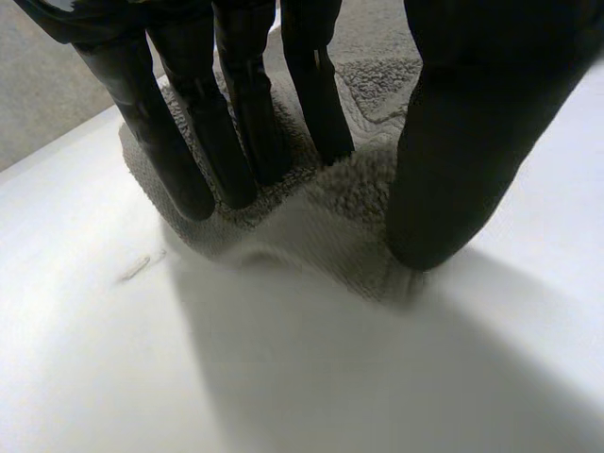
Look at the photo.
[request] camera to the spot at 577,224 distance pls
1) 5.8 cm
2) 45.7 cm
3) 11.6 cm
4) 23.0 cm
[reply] 3) 11.6 cm
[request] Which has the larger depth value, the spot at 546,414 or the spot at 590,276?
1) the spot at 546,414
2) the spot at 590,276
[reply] 2) the spot at 590,276
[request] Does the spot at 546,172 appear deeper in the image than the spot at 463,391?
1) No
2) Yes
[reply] 2) Yes
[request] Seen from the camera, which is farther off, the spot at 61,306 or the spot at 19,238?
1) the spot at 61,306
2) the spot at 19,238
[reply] 2) the spot at 19,238
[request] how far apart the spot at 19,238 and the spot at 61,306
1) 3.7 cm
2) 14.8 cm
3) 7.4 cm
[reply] 2) 14.8 cm
